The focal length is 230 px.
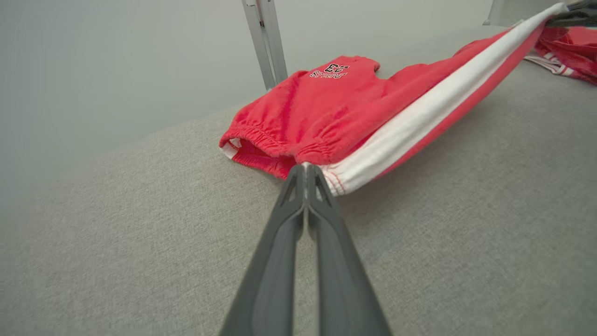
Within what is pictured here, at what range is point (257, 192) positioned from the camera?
227mm

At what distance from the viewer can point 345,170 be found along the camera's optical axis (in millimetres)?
114

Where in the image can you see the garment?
(336, 112)

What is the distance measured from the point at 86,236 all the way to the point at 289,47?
64.6 centimetres

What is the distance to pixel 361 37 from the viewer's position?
0.752 m

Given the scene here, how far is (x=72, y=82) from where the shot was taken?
0.515 meters

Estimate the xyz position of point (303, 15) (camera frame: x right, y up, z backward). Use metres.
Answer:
(0.015, 0.413, -0.642)

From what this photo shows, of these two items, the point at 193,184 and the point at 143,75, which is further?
the point at 143,75

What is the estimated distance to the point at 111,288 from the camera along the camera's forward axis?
180 millimetres

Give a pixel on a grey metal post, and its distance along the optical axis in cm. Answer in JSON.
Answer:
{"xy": [266, 42], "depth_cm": 65.0}

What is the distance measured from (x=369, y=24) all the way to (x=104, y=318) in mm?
893

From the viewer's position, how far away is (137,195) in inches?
10.00

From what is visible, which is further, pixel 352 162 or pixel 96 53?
pixel 96 53

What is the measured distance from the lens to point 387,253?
171 millimetres

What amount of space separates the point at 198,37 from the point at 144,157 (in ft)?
1.333

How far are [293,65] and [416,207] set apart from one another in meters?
0.632

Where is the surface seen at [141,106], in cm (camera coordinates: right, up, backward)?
(-42.6, 14.6, -60.7)

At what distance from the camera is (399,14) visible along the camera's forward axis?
2.505ft

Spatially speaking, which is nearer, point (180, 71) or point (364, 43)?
point (180, 71)
